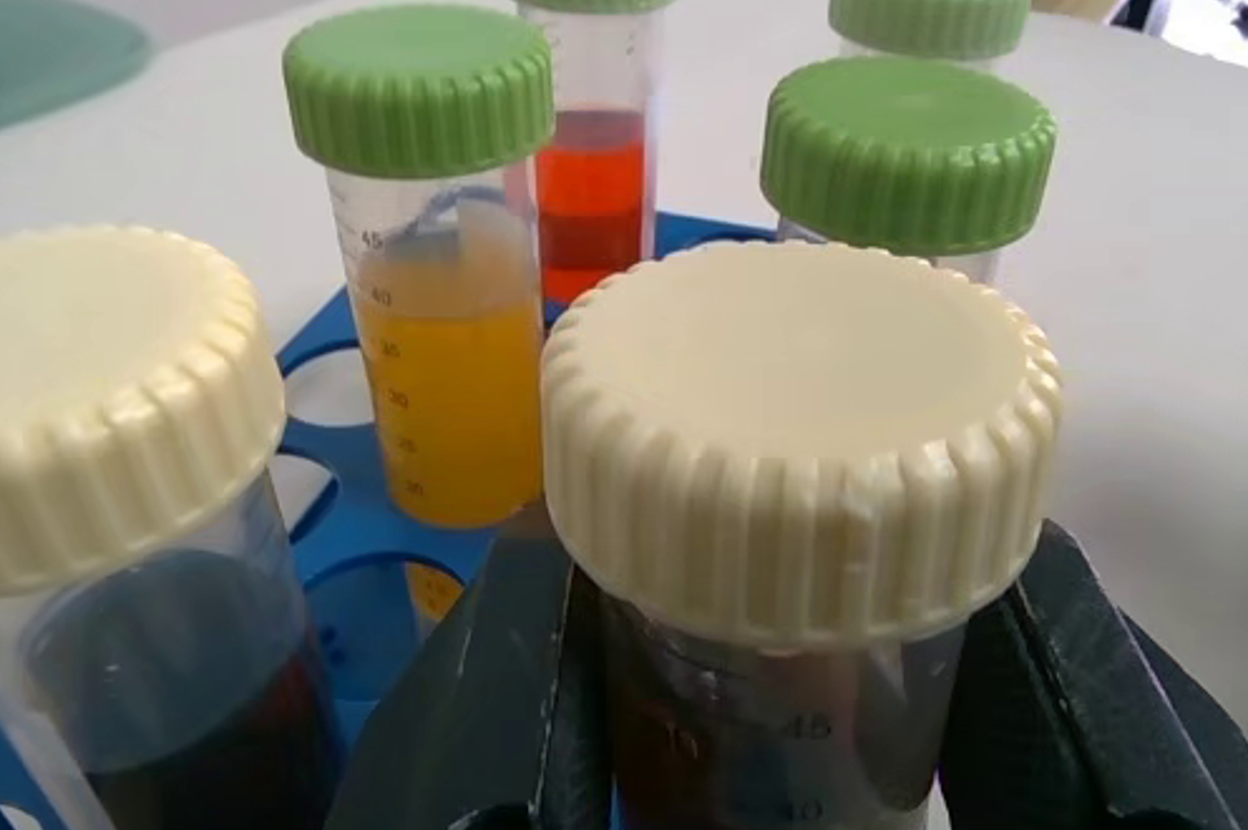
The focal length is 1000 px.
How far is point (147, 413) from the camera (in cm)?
7.1
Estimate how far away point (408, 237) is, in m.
0.130
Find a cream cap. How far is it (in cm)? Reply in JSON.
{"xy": [803, 436], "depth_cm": 5.8}
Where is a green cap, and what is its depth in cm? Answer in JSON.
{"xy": [401, 91], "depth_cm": 11.7}
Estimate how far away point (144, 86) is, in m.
0.420
